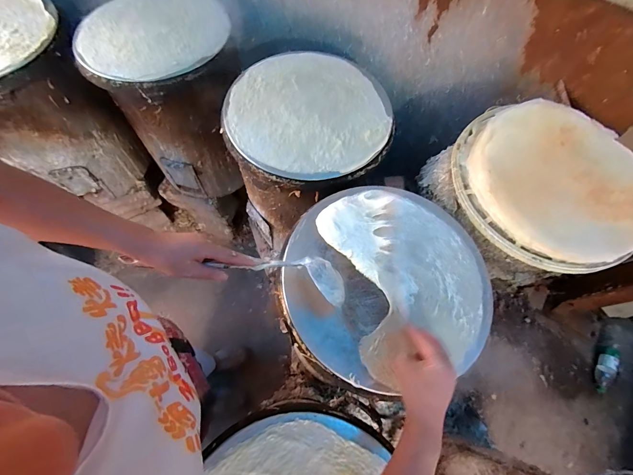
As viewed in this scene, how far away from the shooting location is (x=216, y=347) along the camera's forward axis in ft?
4.256

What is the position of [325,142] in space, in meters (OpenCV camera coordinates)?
(0.020, -0.204, 0.651)

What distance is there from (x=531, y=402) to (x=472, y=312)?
3.580 ft

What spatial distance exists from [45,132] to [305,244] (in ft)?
2.806

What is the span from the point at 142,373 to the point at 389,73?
109.2 cm

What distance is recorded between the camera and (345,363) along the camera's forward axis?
47.8cm

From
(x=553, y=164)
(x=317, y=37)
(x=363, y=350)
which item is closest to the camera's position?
(x=363, y=350)

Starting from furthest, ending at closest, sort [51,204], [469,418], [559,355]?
[559,355]
[469,418]
[51,204]

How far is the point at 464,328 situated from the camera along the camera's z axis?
0.519 metres

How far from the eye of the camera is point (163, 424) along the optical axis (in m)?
0.254

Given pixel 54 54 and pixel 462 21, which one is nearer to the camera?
pixel 54 54

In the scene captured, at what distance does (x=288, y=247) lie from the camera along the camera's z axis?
54.7 centimetres

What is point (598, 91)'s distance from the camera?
0.756m

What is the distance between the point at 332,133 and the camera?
2.170 ft

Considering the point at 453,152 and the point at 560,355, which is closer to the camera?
the point at 453,152

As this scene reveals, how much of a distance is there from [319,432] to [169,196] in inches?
40.91

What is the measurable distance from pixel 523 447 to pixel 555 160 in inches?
45.97

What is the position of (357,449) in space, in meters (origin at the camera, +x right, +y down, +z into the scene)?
(0.062, 0.319, 0.455)

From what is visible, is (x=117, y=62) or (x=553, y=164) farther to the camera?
(x=117, y=62)

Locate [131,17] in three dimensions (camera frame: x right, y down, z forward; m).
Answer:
(-0.485, -0.577, 0.797)

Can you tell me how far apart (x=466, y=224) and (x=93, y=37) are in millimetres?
1057

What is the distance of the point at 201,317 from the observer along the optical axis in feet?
4.388

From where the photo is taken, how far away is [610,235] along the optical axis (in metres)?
0.600
